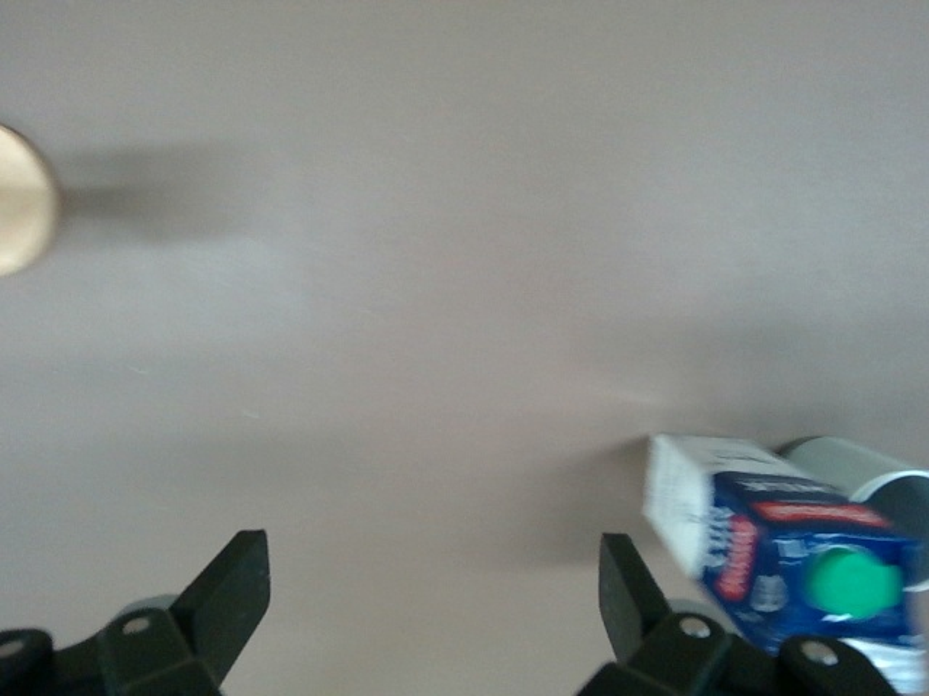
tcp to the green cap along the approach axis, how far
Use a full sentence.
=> For the fingertips to be even with the green cap, the arm must advance 0.094 meters.
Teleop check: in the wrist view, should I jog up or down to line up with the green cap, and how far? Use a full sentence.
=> From the hand camera's perspective, the green cap is offset from the gripper centerline by 0.053 meters down.
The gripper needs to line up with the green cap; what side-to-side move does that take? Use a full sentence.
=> The side offset from the fingertips to the green cap works out to 0.188 meters to the right.
